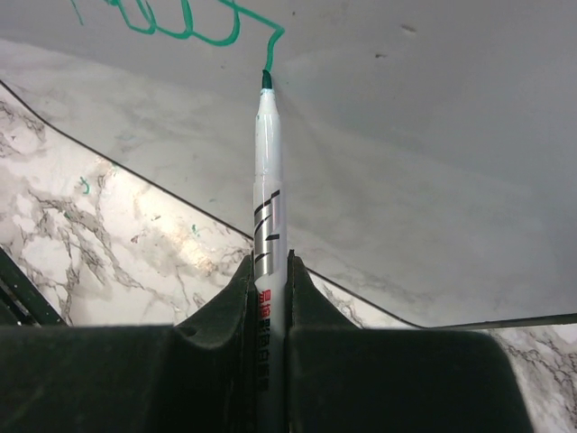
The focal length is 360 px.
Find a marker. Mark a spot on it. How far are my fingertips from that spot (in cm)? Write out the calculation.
Where the fingertips would meet: pixel (276, 265), depth ≈ 14.9 cm
Marker: pixel (271, 252), depth ≈ 10.9 cm
Forward = object depth - fingertip depth = 10.9 - 14.9 = -4.0 cm
Right of the fingertips ≈ 0.0 cm
Down from the fingertips ≈ -0.9 cm
Distance = √(forward² + right² + down²) = √((-4.0)² + 0.0² + (-0.9)²) = 4.1 cm
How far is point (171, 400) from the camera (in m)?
0.03
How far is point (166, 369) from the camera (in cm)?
3.1
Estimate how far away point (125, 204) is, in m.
0.35
